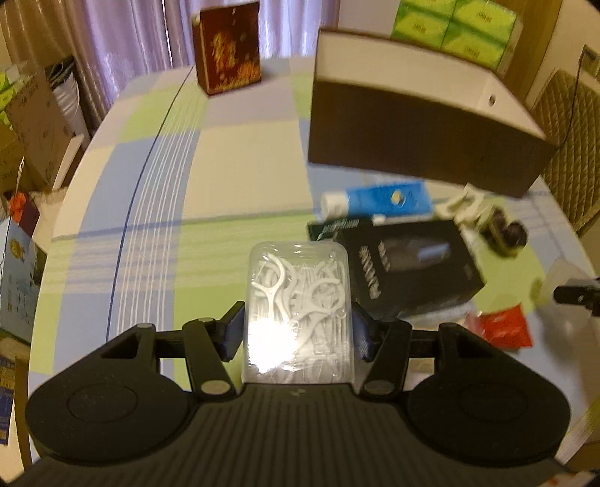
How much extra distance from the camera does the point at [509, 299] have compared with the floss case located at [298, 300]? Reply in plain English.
Looks like 114 mm.

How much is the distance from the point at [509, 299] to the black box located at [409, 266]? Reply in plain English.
~157 mm

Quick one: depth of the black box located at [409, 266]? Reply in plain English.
219 mm from the camera.

